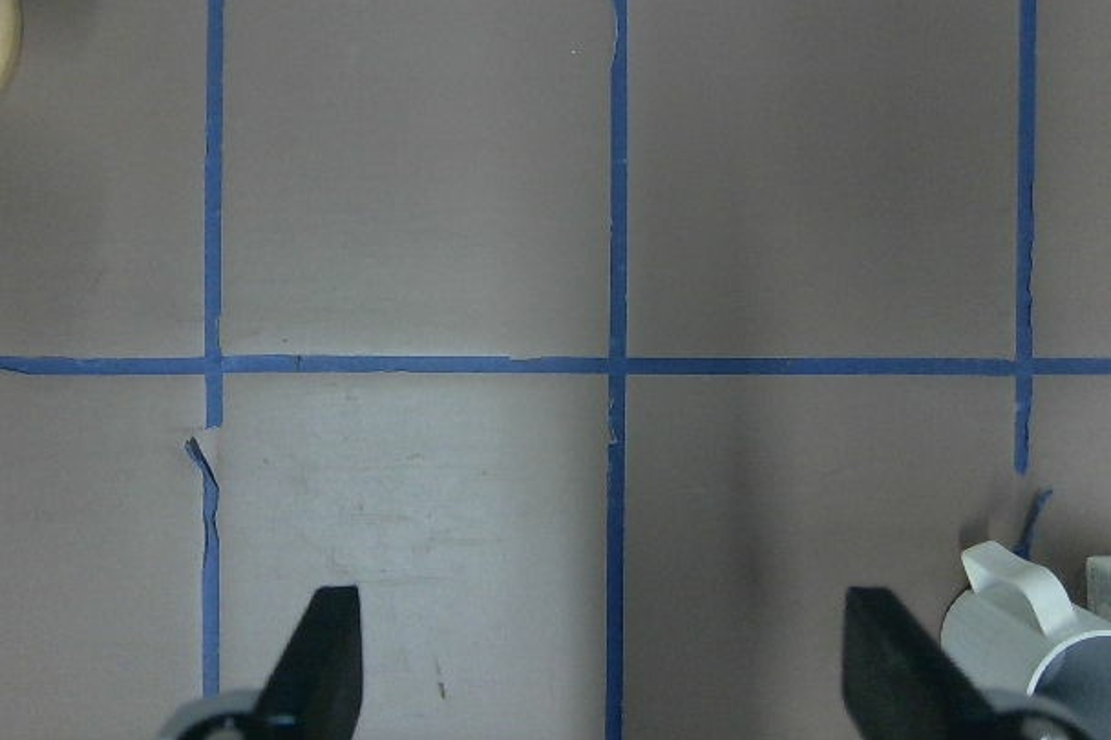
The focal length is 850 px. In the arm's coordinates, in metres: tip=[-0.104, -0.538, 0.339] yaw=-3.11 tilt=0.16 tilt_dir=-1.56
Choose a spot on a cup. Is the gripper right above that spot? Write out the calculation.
Cup: pixel (1015, 633)
Going straight down, the gripper lands at: (556, 431)
Error right in the image ≈ 0.232 m
Error up in the image ≈ -0.101 m
Image right, in the arm's axes = (cos(yaw), sin(yaw)) = (cos(-3.11), sin(-3.11)) = (-1.000, -0.032)
Image up, in the arm's axes = (-sin(yaw), cos(yaw)) = (0.032, -1.000)
Move = error right × image right + error up × image up = 0.232 × (-1.000, -0.032) + (-0.101) × (0.032, -1.000) = (-0.235, 0.094) m
Goal = tip + move = (-0.104, -0.538) + (-0.235, 0.094) = (-0.339, -0.444) m
Distance to move = √((-0.235)² + 0.094²) = 0.253 m
Lined up (within 0.02 m)? 0.253 ≥ 0.02, so no
